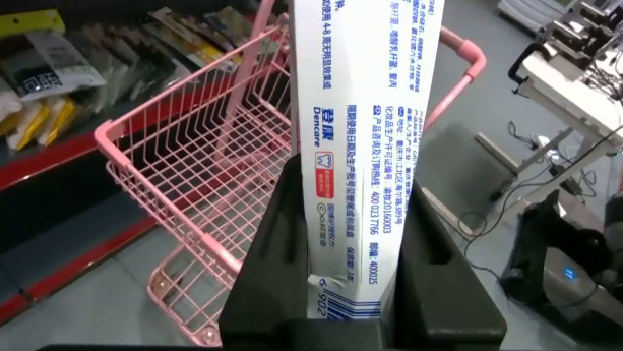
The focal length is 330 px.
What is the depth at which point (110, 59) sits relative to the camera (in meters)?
0.790

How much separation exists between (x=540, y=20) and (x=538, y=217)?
253.5cm

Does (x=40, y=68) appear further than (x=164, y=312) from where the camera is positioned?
No

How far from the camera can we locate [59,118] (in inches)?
26.63

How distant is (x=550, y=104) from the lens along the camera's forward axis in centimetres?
109.3

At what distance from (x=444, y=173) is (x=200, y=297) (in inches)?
50.83

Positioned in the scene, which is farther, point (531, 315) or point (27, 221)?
point (531, 315)

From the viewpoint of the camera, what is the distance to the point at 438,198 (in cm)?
160.5

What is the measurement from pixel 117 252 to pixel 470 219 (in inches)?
57.91

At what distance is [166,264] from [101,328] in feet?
0.868

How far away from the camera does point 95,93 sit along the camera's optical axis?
0.721m

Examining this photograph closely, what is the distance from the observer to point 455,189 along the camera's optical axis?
5.506ft

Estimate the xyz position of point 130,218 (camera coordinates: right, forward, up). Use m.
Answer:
(-0.568, 1.050, -0.134)

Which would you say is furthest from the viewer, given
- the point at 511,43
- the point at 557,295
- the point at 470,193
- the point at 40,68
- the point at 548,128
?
the point at 511,43

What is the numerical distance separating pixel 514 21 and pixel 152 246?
12.366 ft

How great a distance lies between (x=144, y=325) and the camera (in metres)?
1.013

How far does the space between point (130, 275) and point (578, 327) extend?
1.703 meters

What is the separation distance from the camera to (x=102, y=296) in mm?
1013

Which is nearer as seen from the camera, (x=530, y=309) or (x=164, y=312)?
(x=164, y=312)

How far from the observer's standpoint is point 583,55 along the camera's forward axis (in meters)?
1.068

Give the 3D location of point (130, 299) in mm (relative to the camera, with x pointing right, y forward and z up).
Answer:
(-559, 1033, -383)

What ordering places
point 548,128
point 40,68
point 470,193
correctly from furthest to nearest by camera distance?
point 548,128 → point 470,193 → point 40,68

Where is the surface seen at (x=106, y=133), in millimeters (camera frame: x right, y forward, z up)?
(-298, 485, 60)
